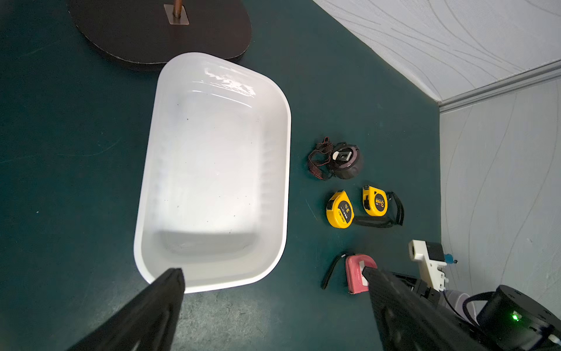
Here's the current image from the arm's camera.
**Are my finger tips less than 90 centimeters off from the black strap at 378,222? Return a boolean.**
true

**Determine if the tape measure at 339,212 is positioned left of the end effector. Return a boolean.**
false

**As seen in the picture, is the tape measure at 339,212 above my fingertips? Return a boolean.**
true

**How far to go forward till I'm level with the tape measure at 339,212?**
21.8 centimeters

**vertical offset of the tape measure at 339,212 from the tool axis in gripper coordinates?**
13.3 centimeters down

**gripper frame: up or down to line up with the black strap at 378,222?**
down

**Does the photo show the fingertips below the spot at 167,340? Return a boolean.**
false

